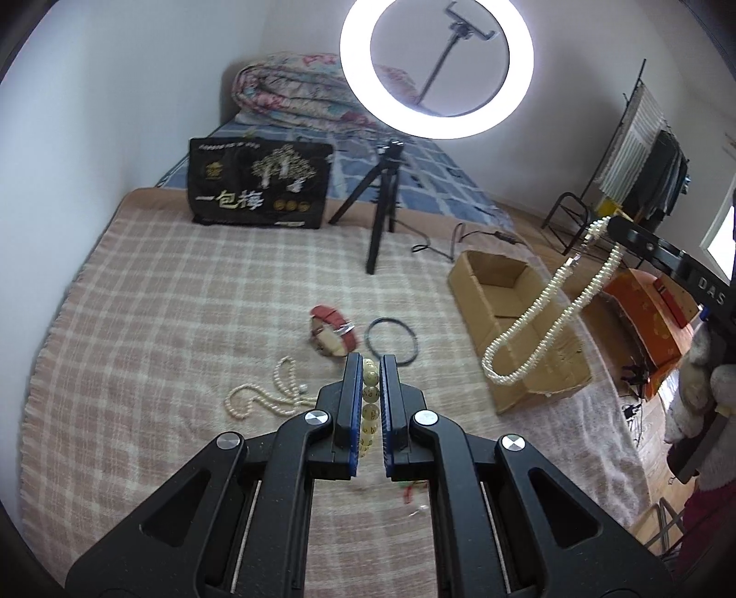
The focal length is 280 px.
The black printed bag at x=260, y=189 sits 16.0 inches from the camera.
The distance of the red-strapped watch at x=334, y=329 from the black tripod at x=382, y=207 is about 8.4 inches.
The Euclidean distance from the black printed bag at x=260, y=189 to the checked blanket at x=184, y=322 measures 9.3 inches.
